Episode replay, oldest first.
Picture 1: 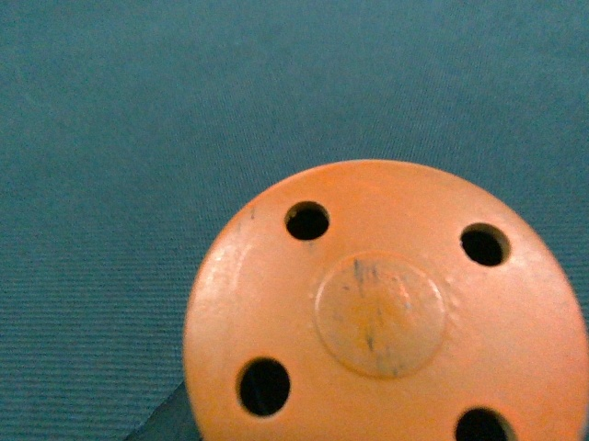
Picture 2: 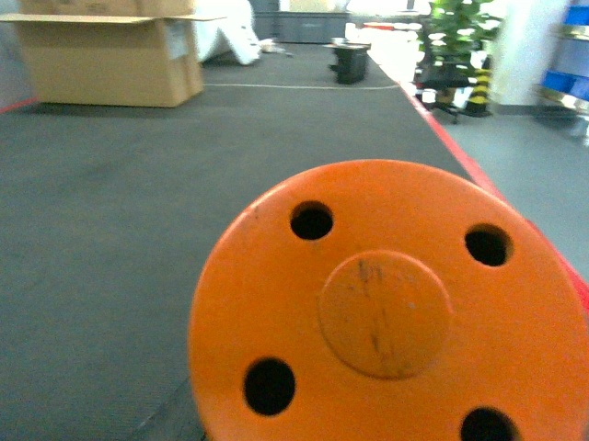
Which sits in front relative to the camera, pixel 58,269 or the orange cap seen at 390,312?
the orange cap seen at 390,312
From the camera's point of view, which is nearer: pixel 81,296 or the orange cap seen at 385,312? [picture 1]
the orange cap seen at 385,312
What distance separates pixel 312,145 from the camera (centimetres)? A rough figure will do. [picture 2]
88 cm
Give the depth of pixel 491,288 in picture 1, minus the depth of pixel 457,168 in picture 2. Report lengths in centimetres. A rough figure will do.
-70 cm
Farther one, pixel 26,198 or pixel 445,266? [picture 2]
pixel 26,198
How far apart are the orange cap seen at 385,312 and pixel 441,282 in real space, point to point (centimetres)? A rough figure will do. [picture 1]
1 cm
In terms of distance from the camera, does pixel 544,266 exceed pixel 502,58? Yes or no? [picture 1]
no
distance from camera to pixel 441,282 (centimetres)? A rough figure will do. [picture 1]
7 cm
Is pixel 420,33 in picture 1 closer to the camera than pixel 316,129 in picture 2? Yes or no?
yes
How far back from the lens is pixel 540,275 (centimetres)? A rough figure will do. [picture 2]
7 cm
